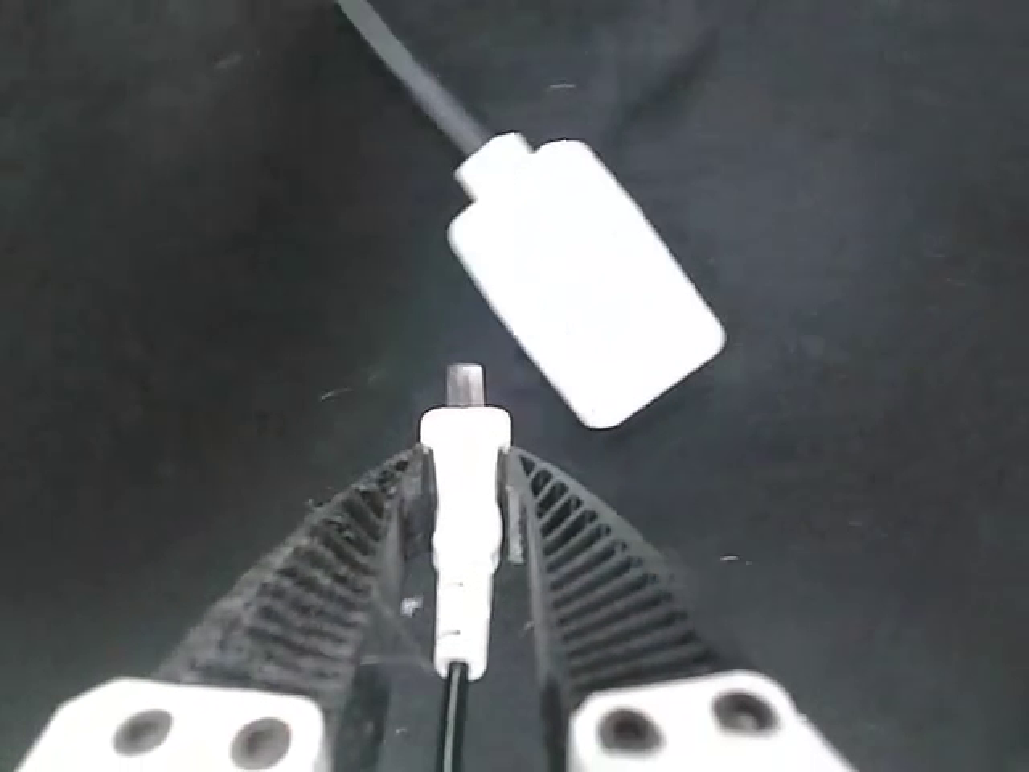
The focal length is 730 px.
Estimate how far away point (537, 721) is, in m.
0.175
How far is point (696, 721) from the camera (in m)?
0.074
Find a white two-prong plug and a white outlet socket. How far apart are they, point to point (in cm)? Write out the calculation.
White two-prong plug: pixel (465, 505), depth ≈ 12.2 cm
White outlet socket: pixel (587, 306), depth ≈ 14.0 cm
Gap across the image ≈ 4.2 cm
Depth gap = 14.0 - 12.2 = 1.8 cm
Straight-line distance = √(gap across the image² + depth gap²) = √(4.2² + 1.8²) = 4.6 cm
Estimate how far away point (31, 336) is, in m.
0.154
